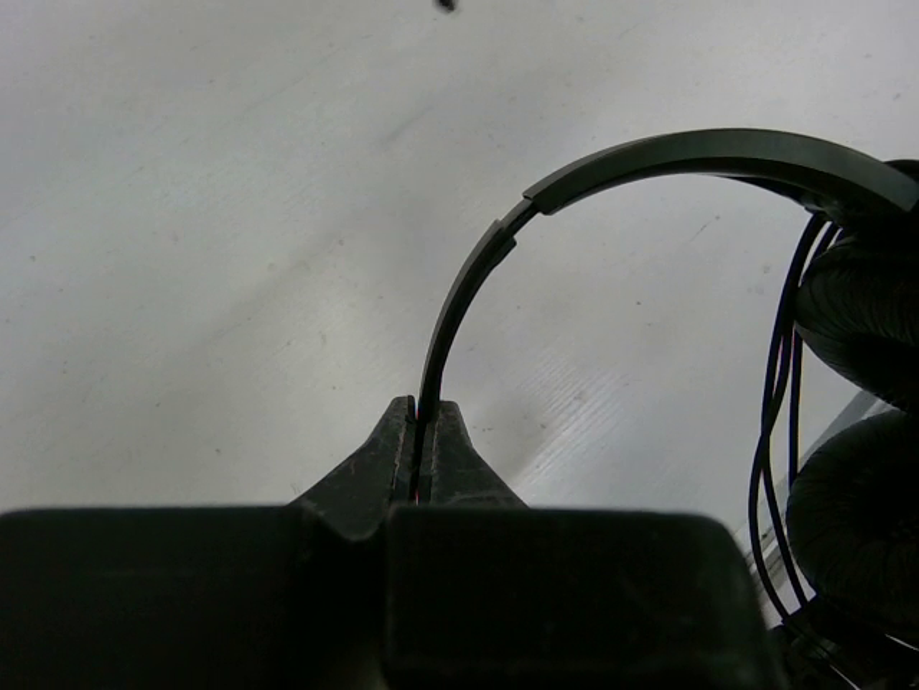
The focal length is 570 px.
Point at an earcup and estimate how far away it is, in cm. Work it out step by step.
Position in the image: (853, 506)
Opposite edges: (852, 426), (852, 615)
Size in pixels = 615 - 426 = 189 px
Real size ≈ 5.4 cm
Depth = focal length · real size / size in pixels = 570 · 5.4 / 189 = 16.3 cm
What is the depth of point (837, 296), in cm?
13.7
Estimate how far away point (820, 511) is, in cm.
16.2
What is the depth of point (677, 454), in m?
0.350
